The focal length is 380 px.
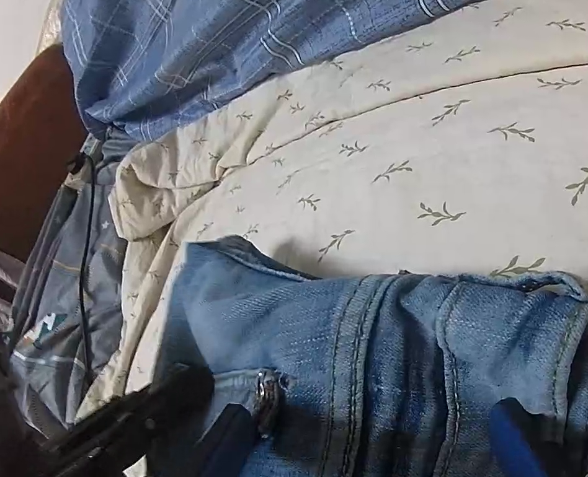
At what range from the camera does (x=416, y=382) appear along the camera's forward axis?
10.6cm

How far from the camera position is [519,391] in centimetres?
8.7

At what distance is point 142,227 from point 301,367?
39.3cm

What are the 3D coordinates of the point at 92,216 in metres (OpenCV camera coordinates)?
(-0.329, -0.047, 0.560)

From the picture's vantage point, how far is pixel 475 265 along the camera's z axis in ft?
0.47

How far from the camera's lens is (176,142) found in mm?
484

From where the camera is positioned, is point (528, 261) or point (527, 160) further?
point (527, 160)

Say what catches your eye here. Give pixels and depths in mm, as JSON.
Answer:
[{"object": "bedspread", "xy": [546, 144], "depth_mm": 141}, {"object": "pants", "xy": [391, 392], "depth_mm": 104}]

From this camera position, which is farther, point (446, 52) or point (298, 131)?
point (298, 131)

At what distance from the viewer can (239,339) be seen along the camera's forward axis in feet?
0.49

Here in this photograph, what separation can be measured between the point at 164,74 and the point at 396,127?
331mm

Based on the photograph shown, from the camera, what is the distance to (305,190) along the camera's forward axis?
276mm

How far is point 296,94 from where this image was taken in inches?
14.67

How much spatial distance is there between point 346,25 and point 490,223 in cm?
25.7

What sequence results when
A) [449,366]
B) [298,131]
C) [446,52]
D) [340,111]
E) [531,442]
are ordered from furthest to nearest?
[298,131] → [340,111] → [446,52] → [449,366] → [531,442]

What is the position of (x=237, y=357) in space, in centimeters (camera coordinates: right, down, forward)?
(-2.4, 4.7, 14.9)

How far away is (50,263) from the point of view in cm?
53.8
